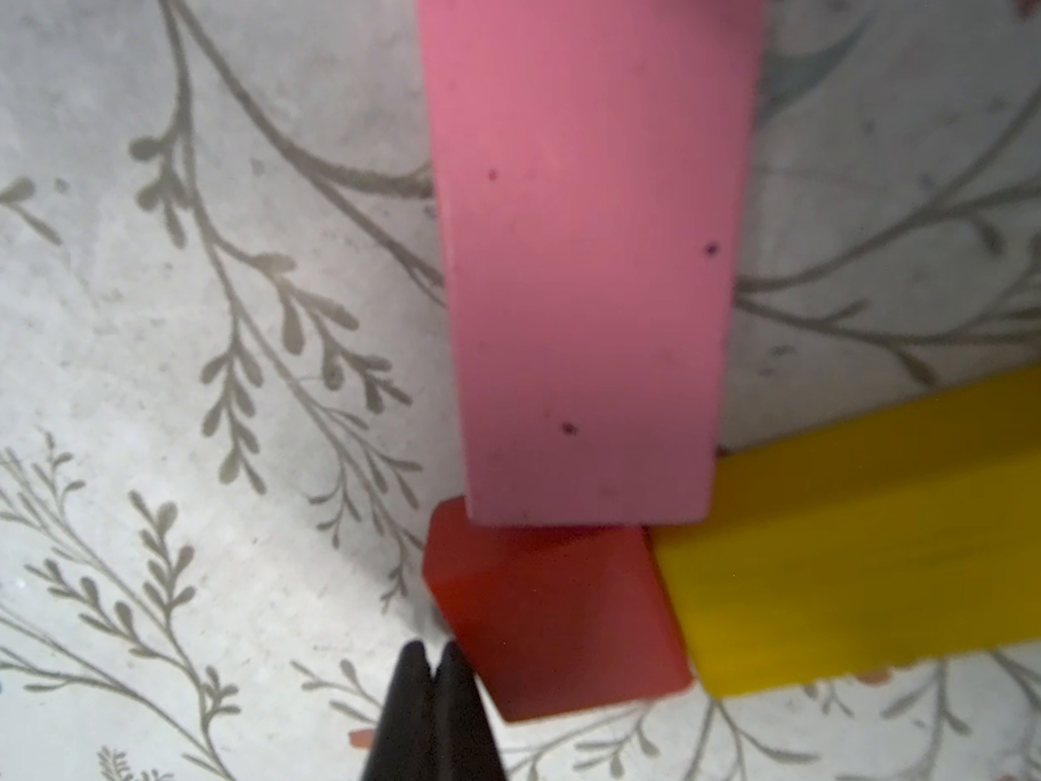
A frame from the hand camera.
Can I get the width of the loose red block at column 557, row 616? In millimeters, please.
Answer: 28 mm.
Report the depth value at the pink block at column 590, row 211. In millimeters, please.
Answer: 53 mm.
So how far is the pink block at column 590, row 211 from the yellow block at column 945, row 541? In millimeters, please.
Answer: 56 mm.
